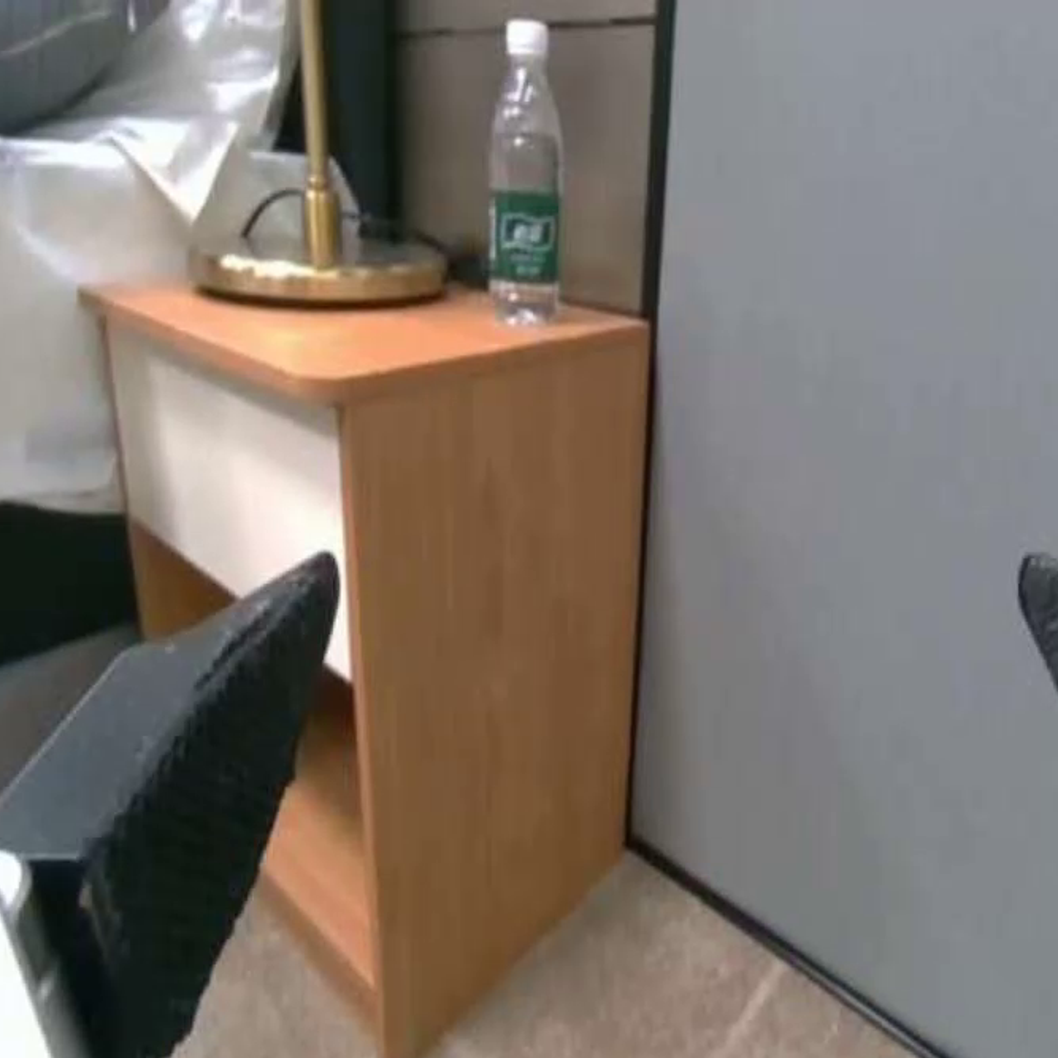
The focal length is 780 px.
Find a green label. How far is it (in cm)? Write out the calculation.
Pixel: (522, 216)
Edges: (490, 237), (559, 237)
Apparent size = 559 − 490 = 69 px
Actual size ≈ 5.5 cm
Distance = focal length × actual size ÷ apparent size = 780 × 5.5 ÷ 69 = 62.2 cm
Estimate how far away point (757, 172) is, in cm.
59.1
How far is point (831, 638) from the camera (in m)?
0.632
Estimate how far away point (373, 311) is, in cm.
64.6
